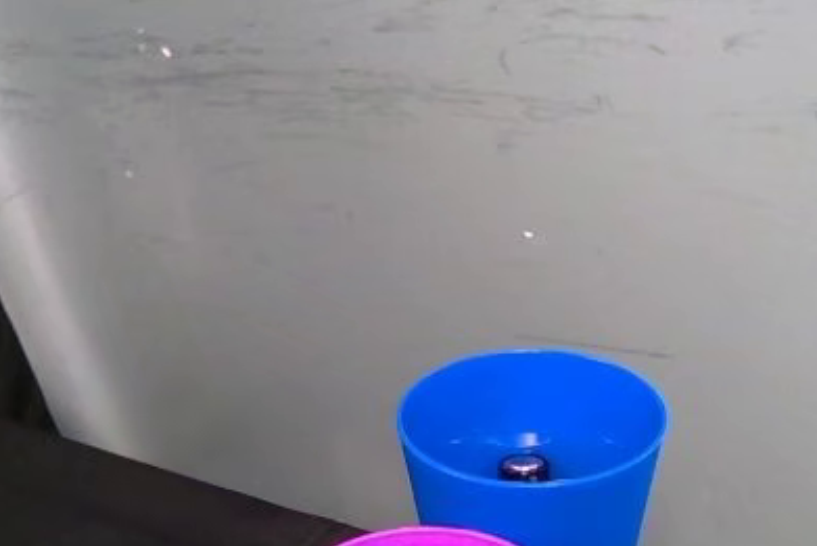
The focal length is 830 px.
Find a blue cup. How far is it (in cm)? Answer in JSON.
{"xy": [569, 408], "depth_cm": 23.8}
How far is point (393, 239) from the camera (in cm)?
67.7
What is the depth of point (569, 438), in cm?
23.9
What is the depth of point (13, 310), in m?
0.938
